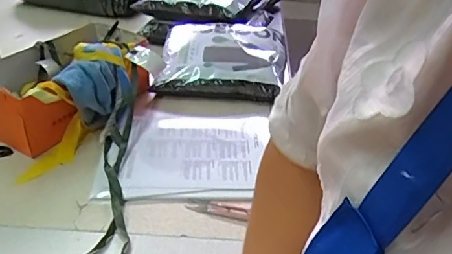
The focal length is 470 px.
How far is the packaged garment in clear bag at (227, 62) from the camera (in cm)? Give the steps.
Opposite edges: (163, 56), (286, 65)
True size ≈ 29.0 cm
Size in pixels = sqrt((286 - 163)^2 + (65 - 56)^2) = 123 px
Distance from the camera = focal length * true size / size in pixels = 470 * 29.0 / 123 = 110.8 cm
